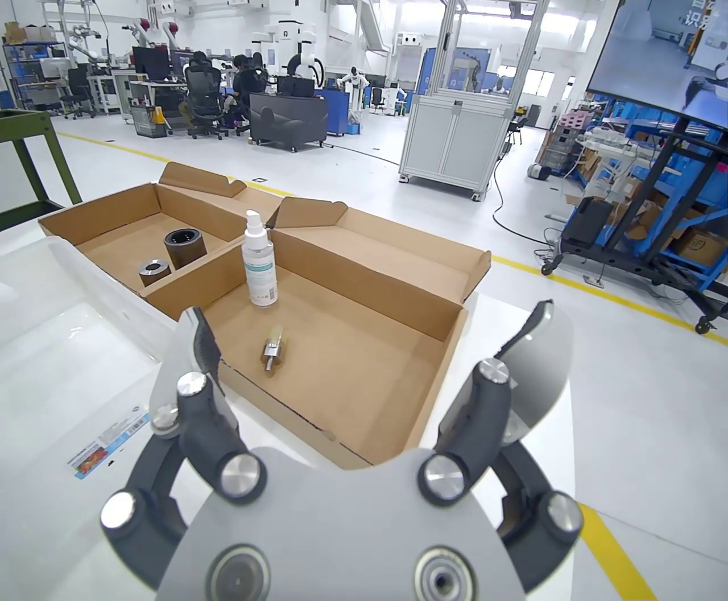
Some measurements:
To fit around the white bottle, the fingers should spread 4 centimeters.
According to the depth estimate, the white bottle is 36 centimeters from the camera.
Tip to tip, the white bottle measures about 14 centimeters.
